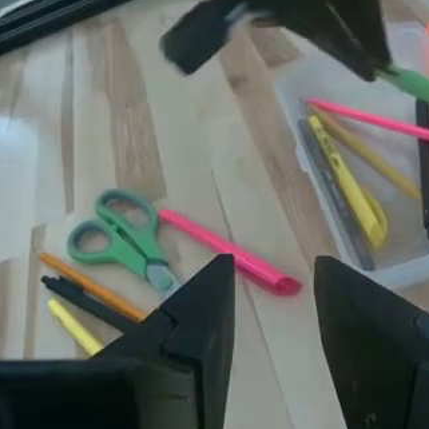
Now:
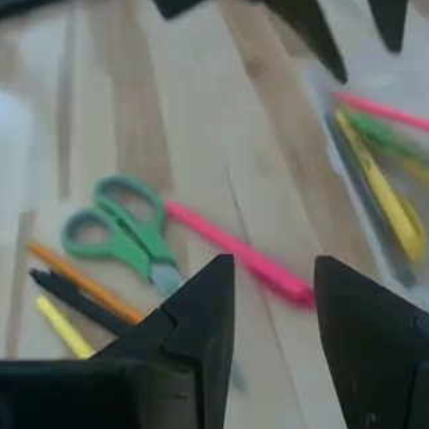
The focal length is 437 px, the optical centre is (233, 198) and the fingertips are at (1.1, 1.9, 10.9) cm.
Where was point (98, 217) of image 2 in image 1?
[99, 226]
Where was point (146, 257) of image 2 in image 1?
[142, 259]
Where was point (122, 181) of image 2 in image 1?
[120, 193]
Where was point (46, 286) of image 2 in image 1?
[56, 290]
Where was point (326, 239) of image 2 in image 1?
[300, 232]
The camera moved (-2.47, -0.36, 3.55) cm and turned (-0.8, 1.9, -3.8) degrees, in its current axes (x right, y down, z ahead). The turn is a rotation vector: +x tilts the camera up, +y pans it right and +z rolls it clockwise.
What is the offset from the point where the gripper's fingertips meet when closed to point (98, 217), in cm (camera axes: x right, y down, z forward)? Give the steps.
Same point in image 1: (99, 226)
Lens distortion: small
Corrected for the turn = (99, 226) rotated by (0.8, -1.9, 3.8) degrees = (82, 211)
Shift in x = 82 − 98 = -16 px
Pixels from centre = 82 − 233 = -151 px
Depth = (focal length × move right − pixels from centre × move ahead) ÷ shift = (437 × (-2.47) − (-151) × 3.55) ÷ (-16) = (-1079.39 − (-536.05)) ÷ (-16) = -543.34 ÷ (-16) = 34.0 cm
Right of the camera = (x − centre x) × depth ÷ focal length = (98 − 233) × 34.0 ÷ 437 = -10.5 cm
Down from the camera = (y − centre y) × depth ÷ focal length = (217 − 198) × 34.0 ÷ 437 = 1.5 cm
From the fingertips = (right, down, depth) − fingertips = (-10.5, 1.5, 34.0) − (1.1, 1.9, 10.9) = (-11.6, -0.4, 23.1) cm
Is that point where the fingertips would close? no
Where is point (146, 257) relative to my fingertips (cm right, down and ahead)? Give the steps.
Same point in image 1: (142, 259)
Lens distortion: small
Corrected for the turn = (142, 259) rotated by (0.8, -1.9, 3.8) degrees = (123, 247)
Shift in x = 123 − 146 = -23 px
Pixels from centre = 123 − 233 = -110 px
Depth = (focal length × move right − pixels from centre × move ahead) ÷ shift = (437 × (-2.47) − (-110) × 3.55) ÷ (-23) = (-1079.39 − (-390.5)) ÷ (-23) = -688.89 ÷ (-23) = 30.0 cm
Right of the camera = (x − centre x) × depth ÷ focal length = (146 − 233) × 30.0 ÷ 437 = -6.0 cm
Down from the camera = (y − centre y) × depth ÷ focal length = (257 − 198) × 30.0 ÷ 437 = 4.1 cm
From the fingertips = (right, down, depth) − fingertips = (-6.0, 4.1, 30.0) − (1.1, 1.9, 10.9) = (-7.1, 2.2, 19.1) cm
Is that point where the fingertips would close? no
